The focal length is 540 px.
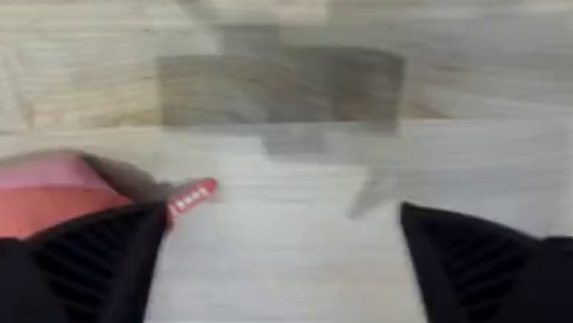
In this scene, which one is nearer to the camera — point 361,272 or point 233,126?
point 233,126

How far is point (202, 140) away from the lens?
26.1cm

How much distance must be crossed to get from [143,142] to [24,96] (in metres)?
0.060

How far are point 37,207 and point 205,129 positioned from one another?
0.095m

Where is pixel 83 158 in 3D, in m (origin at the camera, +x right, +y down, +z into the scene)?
(-0.104, -0.001, 0.273)

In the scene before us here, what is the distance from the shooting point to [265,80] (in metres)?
0.242

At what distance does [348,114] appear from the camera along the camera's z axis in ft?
0.812

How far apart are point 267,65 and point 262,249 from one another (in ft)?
0.350

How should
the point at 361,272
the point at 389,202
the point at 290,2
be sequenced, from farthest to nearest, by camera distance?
the point at 361,272, the point at 389,202, the point at 290,2

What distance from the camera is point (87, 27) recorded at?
0.236 metres

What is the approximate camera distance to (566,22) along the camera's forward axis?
21.8 cm

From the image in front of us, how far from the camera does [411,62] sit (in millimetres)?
232

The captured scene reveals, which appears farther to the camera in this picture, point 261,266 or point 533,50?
point 261,266

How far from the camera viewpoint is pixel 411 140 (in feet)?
0.827

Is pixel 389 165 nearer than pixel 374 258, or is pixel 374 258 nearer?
pixel 389 165

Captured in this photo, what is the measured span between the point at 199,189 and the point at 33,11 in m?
0.112

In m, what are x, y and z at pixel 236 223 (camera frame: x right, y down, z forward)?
(-0.027, 0.033, 0.286)

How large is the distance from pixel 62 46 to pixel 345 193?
15.0 centimetres

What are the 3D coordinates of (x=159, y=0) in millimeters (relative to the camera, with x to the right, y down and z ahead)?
(-53, -68, 227)

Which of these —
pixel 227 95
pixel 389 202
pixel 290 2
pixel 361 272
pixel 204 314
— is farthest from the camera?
pixel 204 314

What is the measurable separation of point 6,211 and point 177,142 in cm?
9.4

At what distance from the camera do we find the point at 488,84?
0.235 m

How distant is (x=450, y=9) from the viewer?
8.63 inches
